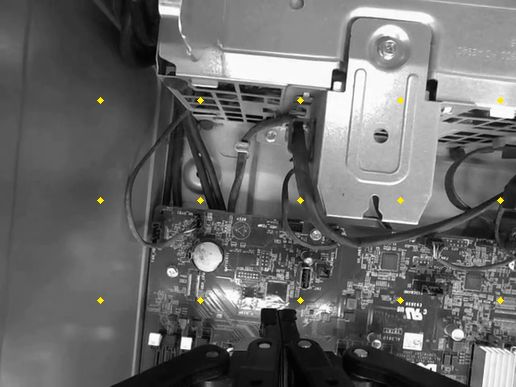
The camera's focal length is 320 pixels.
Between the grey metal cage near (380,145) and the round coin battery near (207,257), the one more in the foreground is the grey metal cage.
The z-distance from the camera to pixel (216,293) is 21.8 centimeters.
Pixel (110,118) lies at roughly 14.9 centimeters from the camera.
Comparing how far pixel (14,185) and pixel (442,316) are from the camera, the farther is pixel (442,316).
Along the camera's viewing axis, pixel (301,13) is 13.2 centimeters out.
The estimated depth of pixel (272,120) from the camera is 19.5 centimeters.
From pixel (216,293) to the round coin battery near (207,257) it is 2.7 centimeters.
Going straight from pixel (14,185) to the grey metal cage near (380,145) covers 13.0 centimeters.
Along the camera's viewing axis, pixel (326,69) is 13.4 centimeters out.
